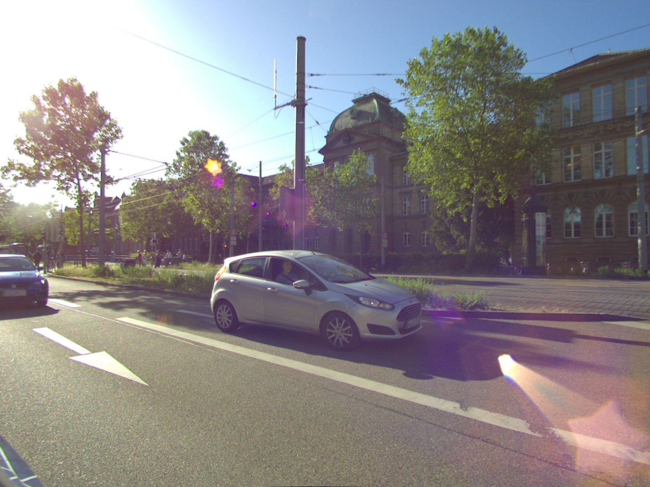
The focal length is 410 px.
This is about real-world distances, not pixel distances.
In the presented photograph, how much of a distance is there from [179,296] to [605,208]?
34.1 metres

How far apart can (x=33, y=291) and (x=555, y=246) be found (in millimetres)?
36584

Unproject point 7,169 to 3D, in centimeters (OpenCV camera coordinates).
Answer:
(-1865, -423, 2340)

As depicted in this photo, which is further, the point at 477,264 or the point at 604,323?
the point at 477,264

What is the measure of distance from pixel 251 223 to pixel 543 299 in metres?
40.2

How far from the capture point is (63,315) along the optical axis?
9.89 m

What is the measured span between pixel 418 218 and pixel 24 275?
53633 millimetres

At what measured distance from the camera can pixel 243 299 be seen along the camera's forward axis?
6888mm

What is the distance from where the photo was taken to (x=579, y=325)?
756cm

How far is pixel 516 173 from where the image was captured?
26691mm

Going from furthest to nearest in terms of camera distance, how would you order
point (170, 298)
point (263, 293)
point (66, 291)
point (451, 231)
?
point (451, 231) → point (66, 291) → point (170, 298) → point (263, 293)

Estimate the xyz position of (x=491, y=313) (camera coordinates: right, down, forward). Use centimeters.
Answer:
(339, 140, 836)

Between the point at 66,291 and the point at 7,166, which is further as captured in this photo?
the point at 7,166

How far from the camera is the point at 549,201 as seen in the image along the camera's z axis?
35.4 m

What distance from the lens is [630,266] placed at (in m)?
28.8

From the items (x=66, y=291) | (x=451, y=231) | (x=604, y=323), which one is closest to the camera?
(x=604, y=323)

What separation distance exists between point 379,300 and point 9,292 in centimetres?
1072

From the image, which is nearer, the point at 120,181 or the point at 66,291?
the point at 66,291

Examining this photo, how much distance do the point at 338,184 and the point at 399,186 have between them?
28938 millimetres

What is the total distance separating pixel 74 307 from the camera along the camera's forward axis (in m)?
11.5

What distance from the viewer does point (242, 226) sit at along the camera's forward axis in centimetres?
5009

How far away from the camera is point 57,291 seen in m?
16.3

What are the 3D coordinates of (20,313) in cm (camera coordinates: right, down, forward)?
(-776, 175, 1018)
